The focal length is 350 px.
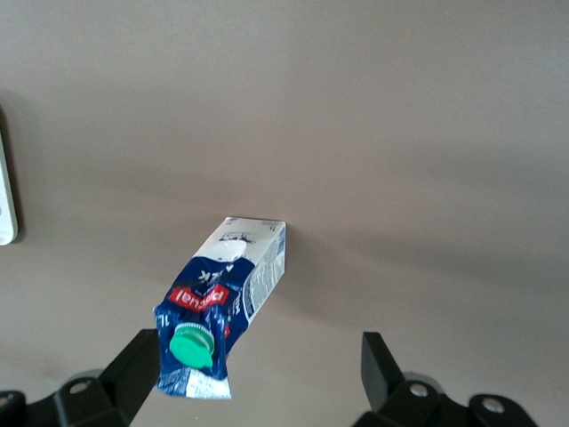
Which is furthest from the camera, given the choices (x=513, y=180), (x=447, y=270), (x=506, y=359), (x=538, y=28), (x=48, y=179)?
(x=48, y=179)

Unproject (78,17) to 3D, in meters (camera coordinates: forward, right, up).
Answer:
(0.369, -0.225, 0.214)

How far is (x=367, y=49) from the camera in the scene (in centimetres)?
32.6

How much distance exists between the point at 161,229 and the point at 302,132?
0.739 ft

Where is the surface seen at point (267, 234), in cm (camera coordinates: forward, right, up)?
(36.9, -2.1, -2.1)

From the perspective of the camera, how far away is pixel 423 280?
40.2cm

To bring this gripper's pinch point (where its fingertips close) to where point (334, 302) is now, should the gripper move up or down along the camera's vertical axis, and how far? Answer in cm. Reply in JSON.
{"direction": "down", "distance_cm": 5.1}

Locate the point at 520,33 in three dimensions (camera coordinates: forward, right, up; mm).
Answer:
(299, 205, 159)

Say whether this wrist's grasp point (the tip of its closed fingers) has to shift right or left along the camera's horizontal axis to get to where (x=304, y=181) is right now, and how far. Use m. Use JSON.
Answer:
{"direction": "right", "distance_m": 0.031}

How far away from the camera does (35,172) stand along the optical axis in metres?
0.457

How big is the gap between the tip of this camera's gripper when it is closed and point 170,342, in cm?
12.5

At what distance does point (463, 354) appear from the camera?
42.9 cm

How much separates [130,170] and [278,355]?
1.054 feet

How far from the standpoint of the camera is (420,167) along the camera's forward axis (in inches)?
14.05

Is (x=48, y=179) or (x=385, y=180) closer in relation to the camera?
(x=385, y=180)

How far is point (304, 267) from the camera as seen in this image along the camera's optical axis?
42.8cm

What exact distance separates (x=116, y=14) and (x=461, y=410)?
1.445 feet

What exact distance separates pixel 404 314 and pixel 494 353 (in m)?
0.120

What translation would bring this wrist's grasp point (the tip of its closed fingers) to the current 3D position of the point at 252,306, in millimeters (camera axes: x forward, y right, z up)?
(164, -21, -27)

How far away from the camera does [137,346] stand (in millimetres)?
132

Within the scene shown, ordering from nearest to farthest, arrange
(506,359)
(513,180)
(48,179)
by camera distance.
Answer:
(513,180) → (506,359) → (48,179)

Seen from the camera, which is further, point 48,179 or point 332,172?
point 48,179

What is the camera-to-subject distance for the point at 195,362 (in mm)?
250

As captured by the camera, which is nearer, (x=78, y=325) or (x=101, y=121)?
(x=101, y=121)

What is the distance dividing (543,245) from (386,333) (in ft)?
0.666

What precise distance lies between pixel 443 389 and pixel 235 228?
0.351 metres

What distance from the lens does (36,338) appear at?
0.584 metres
